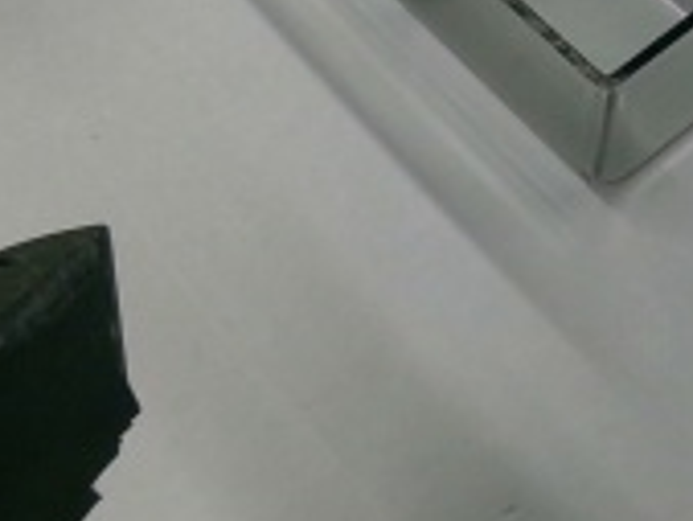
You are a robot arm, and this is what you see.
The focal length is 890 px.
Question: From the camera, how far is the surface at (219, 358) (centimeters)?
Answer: Depth: 17.1 cm.

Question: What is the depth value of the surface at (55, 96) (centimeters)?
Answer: Close to 20.1 cm.

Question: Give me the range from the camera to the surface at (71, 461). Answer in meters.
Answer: Approximately 0.082 m.

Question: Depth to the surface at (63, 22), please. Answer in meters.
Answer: Approximately 0.209 m.

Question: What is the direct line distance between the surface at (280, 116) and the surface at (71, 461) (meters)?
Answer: About 0.118 m apart.

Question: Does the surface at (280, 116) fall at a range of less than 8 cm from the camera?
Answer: Nope.

